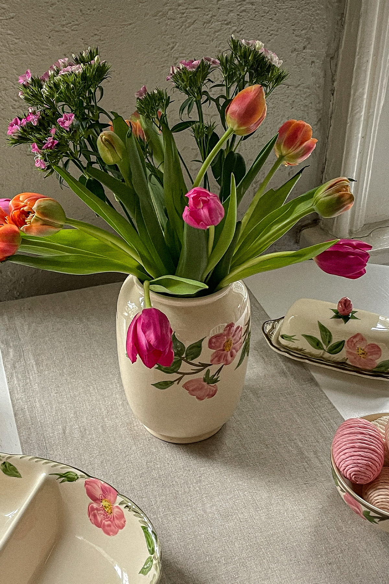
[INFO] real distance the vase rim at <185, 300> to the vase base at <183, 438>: 22.4 centimetres
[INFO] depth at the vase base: 117.2 centimetres
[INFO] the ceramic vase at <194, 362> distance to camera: 107.2 centimetres
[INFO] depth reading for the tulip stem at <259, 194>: 107.1 centimetres
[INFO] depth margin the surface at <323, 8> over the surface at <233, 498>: 38.1 centimetres
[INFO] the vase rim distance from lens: 104.9 centimetres
